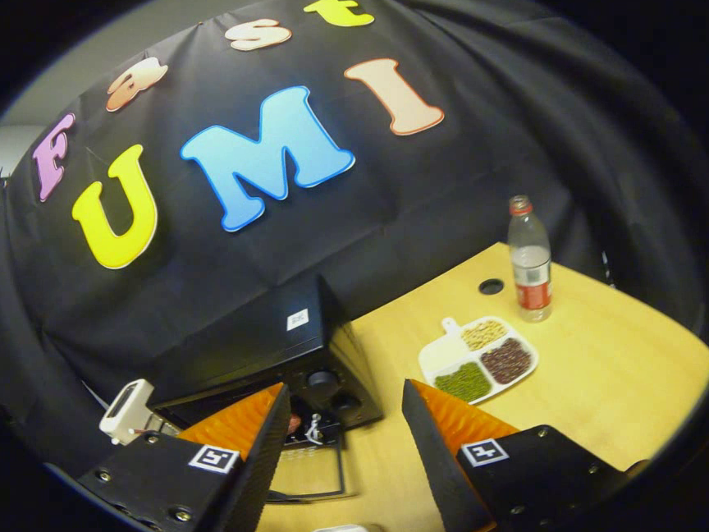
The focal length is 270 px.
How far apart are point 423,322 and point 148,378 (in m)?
0.77

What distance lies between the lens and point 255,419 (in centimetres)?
9.2

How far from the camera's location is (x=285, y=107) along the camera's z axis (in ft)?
1.50

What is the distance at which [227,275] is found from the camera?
0.54m

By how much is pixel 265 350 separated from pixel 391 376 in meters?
0.22

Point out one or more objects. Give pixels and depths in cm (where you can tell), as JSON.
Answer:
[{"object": "oven", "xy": [272, 350], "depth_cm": 28.0}, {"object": "water bottle", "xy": [529, 259]}]

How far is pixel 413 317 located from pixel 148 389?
2.238 feet

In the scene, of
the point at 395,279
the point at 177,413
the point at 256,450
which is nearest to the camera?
the point at 256,450

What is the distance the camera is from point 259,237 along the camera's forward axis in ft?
1.73

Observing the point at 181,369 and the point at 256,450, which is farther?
the point at 181,369

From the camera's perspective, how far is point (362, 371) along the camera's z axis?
1.098 ft

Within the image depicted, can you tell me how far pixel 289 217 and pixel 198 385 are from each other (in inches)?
15.60

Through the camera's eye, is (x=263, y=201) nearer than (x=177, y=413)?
No

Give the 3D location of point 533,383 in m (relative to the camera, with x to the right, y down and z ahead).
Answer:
(0.239, 0.169, 0.248)

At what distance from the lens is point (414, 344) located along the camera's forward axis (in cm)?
44.1

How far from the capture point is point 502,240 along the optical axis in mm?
602

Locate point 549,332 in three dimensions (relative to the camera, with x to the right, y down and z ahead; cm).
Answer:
(30.2, 11.1, 30.6)

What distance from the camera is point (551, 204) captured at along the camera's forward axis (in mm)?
553
